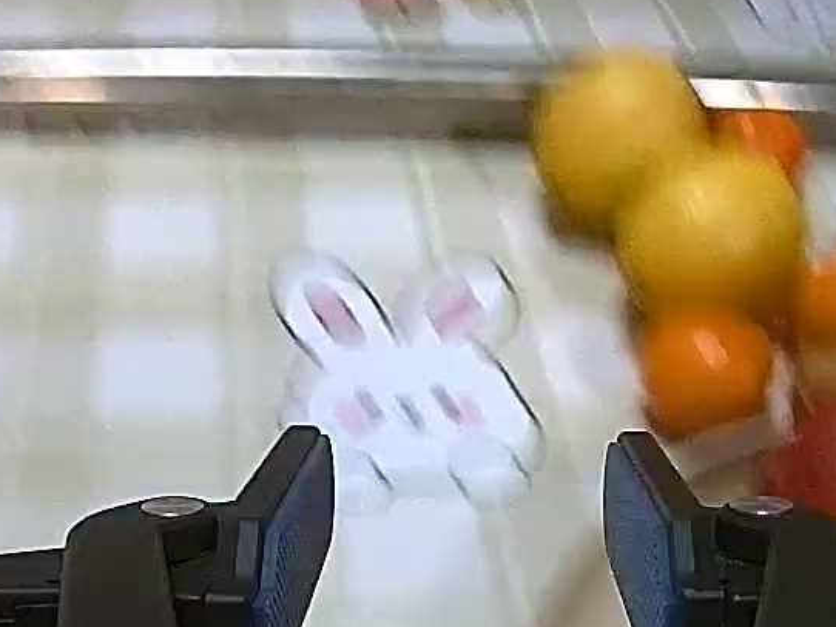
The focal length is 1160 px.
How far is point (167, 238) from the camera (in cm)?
34.6
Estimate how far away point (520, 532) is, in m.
0.28
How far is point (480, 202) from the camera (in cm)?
37.2
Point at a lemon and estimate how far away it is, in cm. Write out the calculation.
Location: (617, 117)
Opposite edges: (545, 184), (679, 69)
Apparent size = √((679 − 545)² + (184 − 69)²) = 177 px
Real size ≈ 5.6 cm
Distance = focal length × real size / apparent size = 1160 × 5.6 / 177 = 36.7 cm
